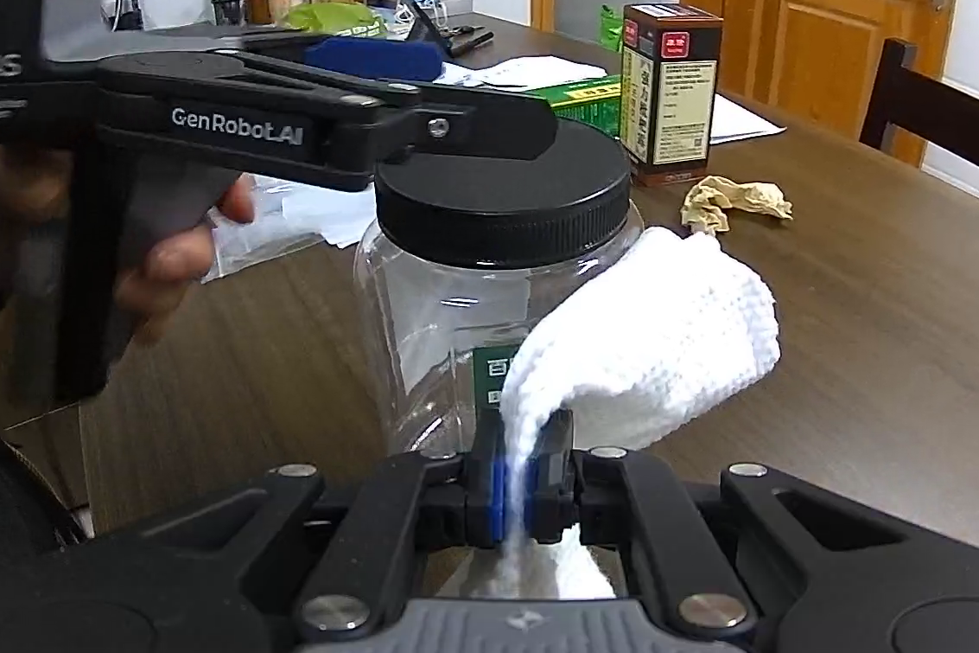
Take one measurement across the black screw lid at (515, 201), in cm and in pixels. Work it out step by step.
Actual size ≈ 8.0 cm
Endpoints: (384, 232), (629, 175)
Size in the image = √((629 − 384)² + (232 − 175)²) = 252 px
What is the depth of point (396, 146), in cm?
15.2
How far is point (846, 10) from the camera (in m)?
1.71
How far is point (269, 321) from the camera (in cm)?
40.8
